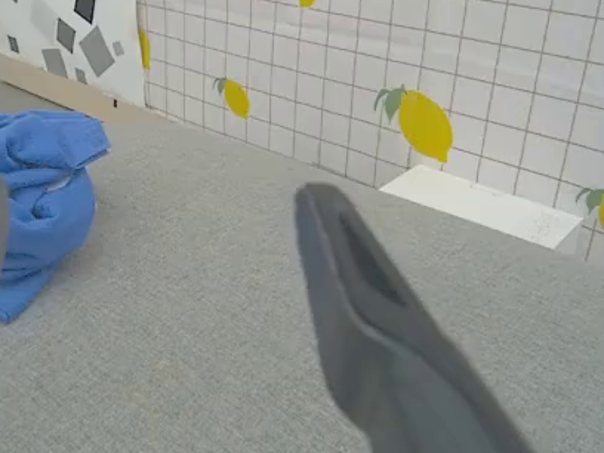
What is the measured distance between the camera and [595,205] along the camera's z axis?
972mm

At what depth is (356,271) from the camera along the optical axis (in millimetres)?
97

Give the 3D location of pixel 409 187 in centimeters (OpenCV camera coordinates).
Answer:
(13.6, -5.4, 102.7)

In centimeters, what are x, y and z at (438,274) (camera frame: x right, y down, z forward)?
(7.2, 2.5, 43.7)

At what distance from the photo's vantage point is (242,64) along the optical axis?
1199 mm

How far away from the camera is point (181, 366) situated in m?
0.351

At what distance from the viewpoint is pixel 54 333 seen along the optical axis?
0.362 metres

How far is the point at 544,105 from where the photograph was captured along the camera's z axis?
954 mm

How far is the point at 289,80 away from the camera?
115.8cm

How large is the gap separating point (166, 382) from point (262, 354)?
49 millimetres

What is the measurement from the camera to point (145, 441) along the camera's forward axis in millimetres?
311

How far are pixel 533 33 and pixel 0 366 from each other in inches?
30.40

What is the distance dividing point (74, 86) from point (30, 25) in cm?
18.0

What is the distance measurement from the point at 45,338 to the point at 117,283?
57 mm

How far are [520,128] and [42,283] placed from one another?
73.5 centimetres

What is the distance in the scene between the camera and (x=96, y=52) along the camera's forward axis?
140.5cm

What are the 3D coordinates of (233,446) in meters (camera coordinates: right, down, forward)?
(-0.029, 0.090, 0.314)
